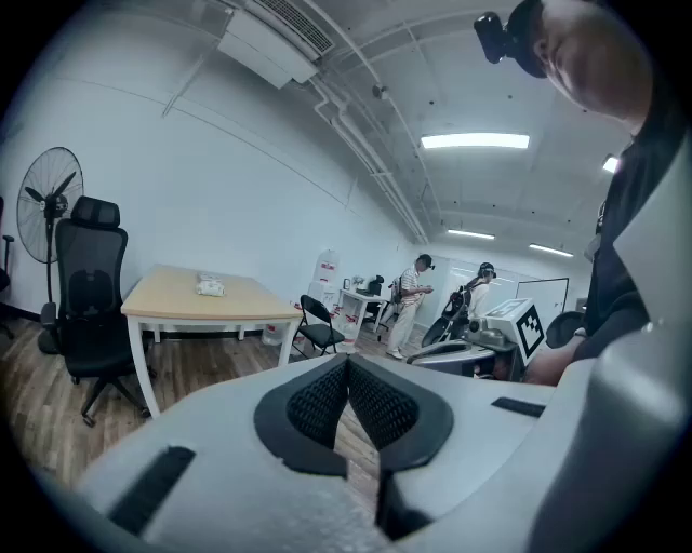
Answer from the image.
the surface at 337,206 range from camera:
2512 millimetres
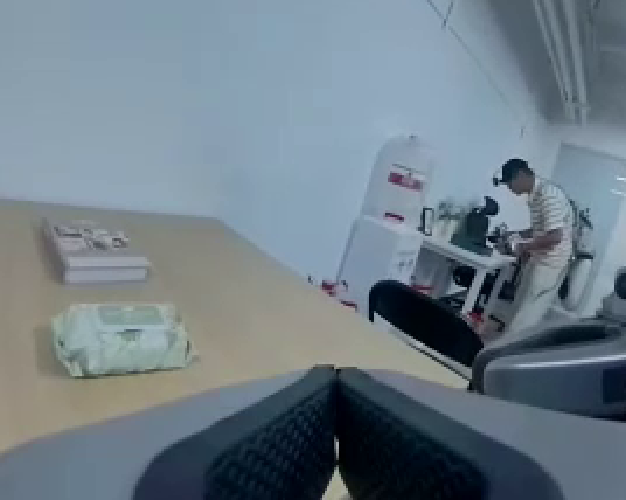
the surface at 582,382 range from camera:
145 millimetres
